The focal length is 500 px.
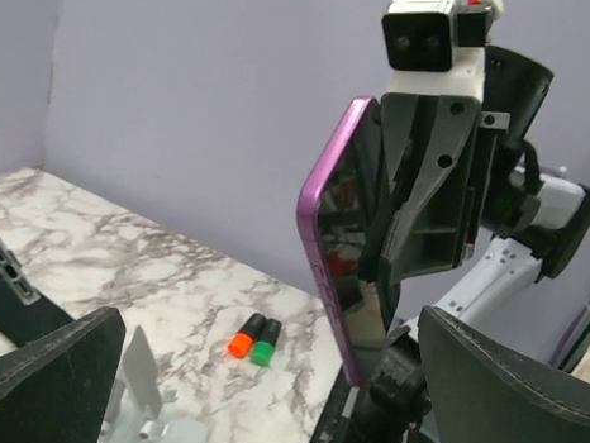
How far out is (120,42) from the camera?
0.903 meters

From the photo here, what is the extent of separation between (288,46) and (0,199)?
551 mm

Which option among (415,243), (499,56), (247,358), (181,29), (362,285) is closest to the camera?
(362,285)

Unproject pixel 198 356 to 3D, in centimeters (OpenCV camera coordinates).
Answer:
(-12.9, 17.9, 64.8)

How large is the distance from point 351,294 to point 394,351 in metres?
0.357

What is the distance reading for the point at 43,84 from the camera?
3.138 feet

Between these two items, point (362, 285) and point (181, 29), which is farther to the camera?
point (181, 29)

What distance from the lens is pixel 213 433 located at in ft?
1.780

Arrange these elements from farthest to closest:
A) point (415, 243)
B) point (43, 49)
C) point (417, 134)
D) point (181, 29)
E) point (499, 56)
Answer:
point (43, 49) > point (181, 29) > point (499, 56) > point (417, 134) > point (415, 243)

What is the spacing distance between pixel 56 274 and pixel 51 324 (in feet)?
0.433

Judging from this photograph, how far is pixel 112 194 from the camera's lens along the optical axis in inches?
39.63

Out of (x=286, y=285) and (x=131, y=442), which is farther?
(x=286, y=285)

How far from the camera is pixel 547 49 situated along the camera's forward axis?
2.288ft

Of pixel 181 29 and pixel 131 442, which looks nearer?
pixel 131 442

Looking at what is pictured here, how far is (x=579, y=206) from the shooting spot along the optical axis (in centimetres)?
58.4

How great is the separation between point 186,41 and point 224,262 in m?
0.387

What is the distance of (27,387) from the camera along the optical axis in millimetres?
92

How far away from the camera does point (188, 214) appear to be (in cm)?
96.2

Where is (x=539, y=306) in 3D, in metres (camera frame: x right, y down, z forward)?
(0.400, 0.140, 0.799)

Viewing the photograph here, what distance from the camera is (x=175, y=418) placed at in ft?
1.772

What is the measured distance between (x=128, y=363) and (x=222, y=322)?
29.9 cm

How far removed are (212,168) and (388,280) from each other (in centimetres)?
71.9

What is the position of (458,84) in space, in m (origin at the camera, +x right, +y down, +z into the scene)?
(0.098, -0.082, 0.302)
